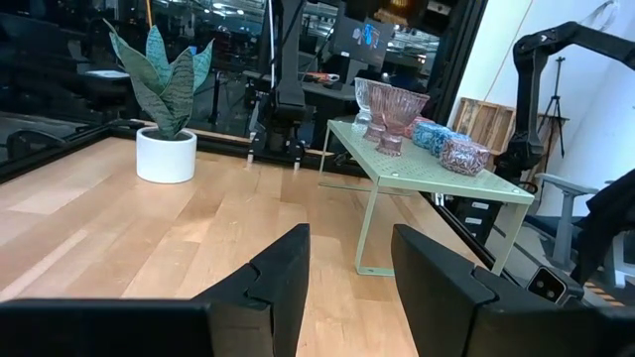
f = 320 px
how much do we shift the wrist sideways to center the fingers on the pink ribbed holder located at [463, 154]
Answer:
From here, 18.2 centimetres to the right.
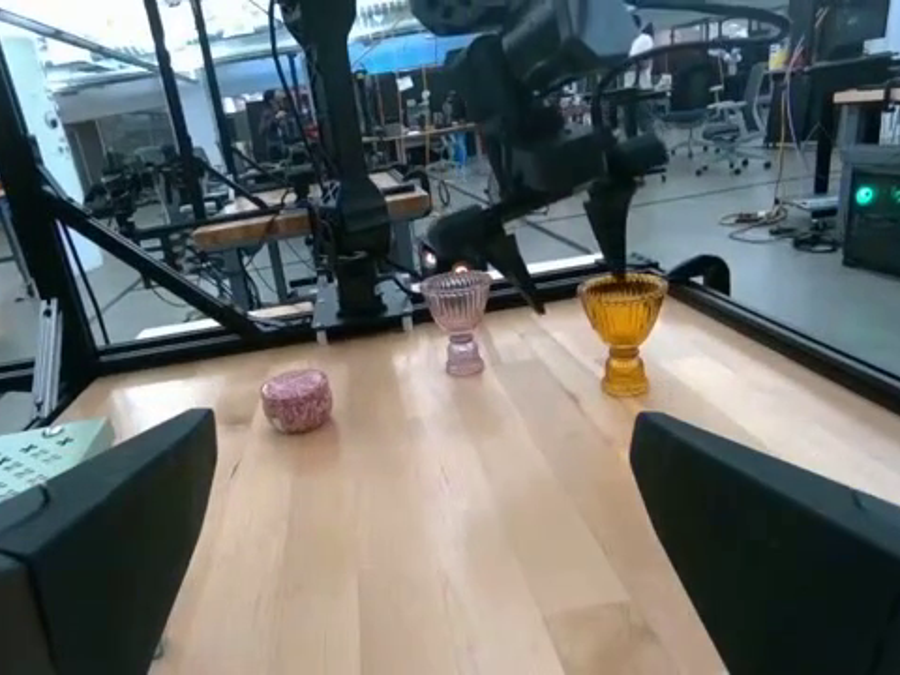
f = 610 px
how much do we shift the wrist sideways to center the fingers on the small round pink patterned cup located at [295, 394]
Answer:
From here, 8.0 centimetres to the left.
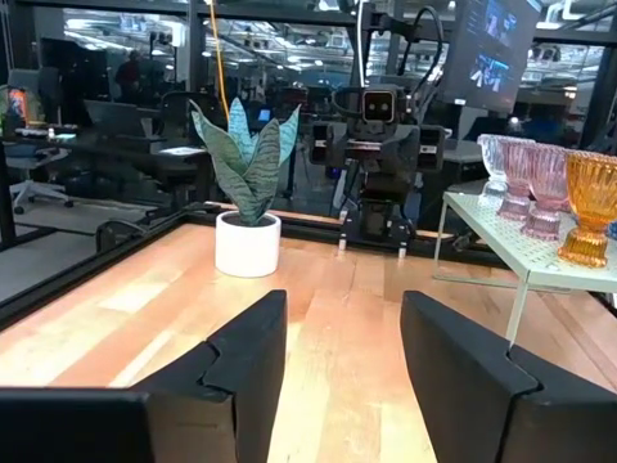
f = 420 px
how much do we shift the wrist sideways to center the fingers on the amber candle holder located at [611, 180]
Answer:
From here, 23.6 centimetres to the right.
